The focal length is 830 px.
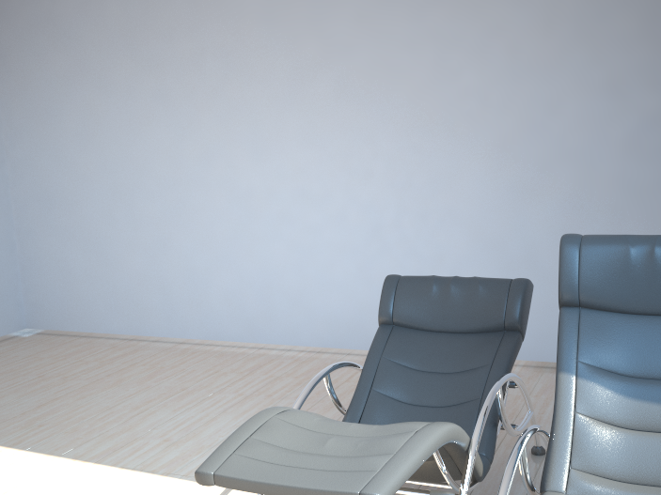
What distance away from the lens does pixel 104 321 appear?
723 cm

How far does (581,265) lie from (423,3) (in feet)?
10.1

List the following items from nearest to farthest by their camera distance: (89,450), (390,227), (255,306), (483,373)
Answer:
1. (483,373)
2. (89,450)
3. (390,227)
4. (255,306)

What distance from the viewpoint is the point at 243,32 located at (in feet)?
20.6

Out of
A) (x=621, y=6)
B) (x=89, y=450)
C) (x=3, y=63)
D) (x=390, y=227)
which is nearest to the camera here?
(x=89, y=450)

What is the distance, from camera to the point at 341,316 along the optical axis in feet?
20.7

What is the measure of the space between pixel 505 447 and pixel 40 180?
477 centimetres

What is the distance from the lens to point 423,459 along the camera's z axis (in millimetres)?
2558

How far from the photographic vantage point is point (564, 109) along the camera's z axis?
17.8 feet

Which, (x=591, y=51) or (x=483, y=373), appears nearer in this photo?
(x=483, y=373)

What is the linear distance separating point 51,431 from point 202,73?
2.92m

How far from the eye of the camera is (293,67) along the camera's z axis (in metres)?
6.16

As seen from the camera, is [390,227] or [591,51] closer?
[591,51]

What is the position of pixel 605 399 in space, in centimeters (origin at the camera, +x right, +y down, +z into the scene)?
(100, 55, 297)

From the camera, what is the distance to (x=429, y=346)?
395cm

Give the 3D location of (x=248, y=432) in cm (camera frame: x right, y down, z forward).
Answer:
(-27, 62, 279)

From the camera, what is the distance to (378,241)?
609 centimetres

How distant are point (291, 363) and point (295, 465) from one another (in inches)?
141

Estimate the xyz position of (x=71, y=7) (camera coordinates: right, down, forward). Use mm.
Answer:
(-2070, -1920, 6868)

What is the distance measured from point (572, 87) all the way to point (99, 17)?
148 inches

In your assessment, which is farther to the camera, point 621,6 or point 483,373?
point 621,6

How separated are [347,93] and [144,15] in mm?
1807

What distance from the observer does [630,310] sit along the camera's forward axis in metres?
3.12
